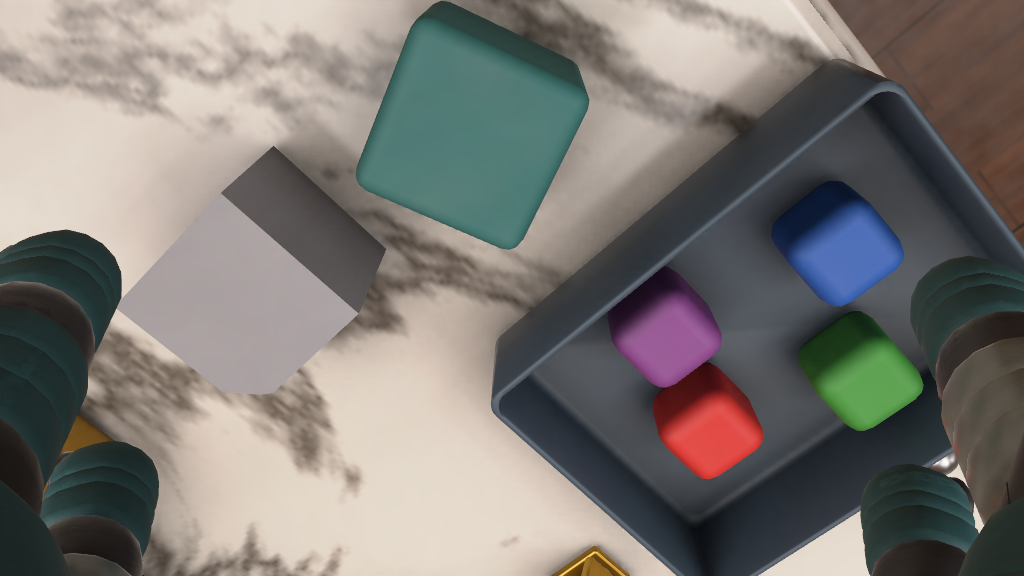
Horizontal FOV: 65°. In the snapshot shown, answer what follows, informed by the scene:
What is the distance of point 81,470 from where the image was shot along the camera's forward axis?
125mm

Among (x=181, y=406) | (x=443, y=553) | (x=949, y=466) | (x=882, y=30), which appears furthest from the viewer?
(x=882, y=30)

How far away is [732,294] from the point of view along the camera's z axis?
33.4cm

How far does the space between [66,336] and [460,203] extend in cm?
17.4

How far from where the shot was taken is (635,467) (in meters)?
0.371

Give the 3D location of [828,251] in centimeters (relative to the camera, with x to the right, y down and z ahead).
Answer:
(11.3, -1.3, 28.8)

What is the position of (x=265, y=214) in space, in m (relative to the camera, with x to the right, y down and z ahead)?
(-0.084, -0.025, 0.274)

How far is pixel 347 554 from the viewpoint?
402mm

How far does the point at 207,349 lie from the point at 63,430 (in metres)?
0.207

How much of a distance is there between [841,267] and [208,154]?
0.244 m

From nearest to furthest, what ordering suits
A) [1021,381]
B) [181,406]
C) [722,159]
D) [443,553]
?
[1021,381] → [722,159] → [181,406] → [443,553]

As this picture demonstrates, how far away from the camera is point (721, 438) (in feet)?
1.058

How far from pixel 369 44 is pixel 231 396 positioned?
171 millimetres

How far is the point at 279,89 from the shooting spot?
0.307 m

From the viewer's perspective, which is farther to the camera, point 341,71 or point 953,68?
point 953,68

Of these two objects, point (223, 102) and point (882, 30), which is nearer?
point (223, 102)

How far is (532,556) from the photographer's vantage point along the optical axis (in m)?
0.401

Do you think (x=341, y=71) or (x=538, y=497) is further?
(x=538, y=497)

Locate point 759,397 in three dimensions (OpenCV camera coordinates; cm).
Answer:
(10.9, 4.8, 35.5)

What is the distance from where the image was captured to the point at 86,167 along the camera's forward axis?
32.1 centimetres

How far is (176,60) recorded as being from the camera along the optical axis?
0.993 ft

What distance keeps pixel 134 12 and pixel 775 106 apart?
23.9 centimetres

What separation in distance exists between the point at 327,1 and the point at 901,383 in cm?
26.0
